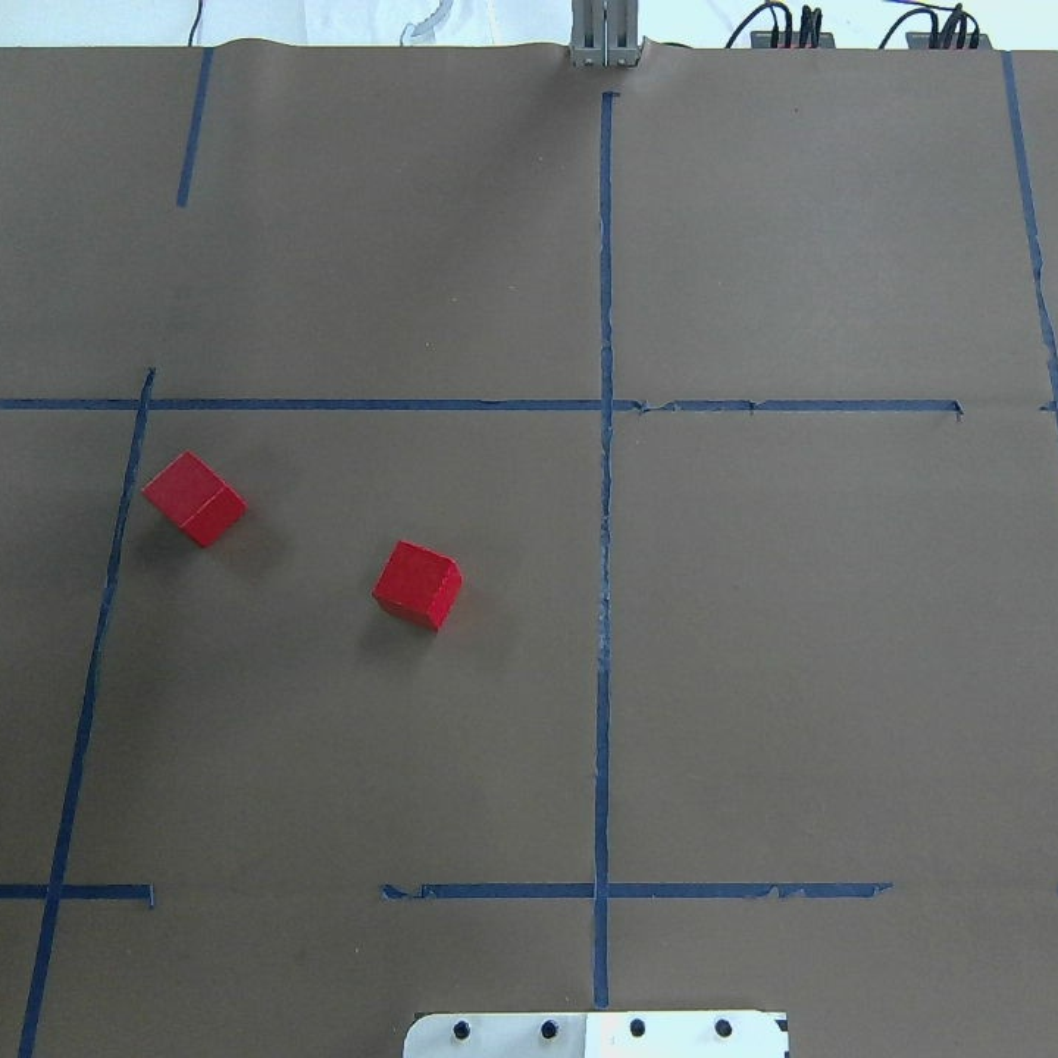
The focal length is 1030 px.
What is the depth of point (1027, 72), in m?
1.032
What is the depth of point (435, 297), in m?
0.936
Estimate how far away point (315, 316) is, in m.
0.930
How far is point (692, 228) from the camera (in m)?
0.971
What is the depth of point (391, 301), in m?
0.934
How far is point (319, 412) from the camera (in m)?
0.895
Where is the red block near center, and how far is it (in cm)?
(418, 584), 78.8 cm
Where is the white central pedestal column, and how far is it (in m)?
(472, 1033), 0.710 m
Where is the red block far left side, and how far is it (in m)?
(206, 507), 0.807 m
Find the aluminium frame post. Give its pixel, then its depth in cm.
(603, 34), 98.9 cm
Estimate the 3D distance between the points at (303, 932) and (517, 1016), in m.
0.167
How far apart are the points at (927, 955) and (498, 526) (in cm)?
46.3
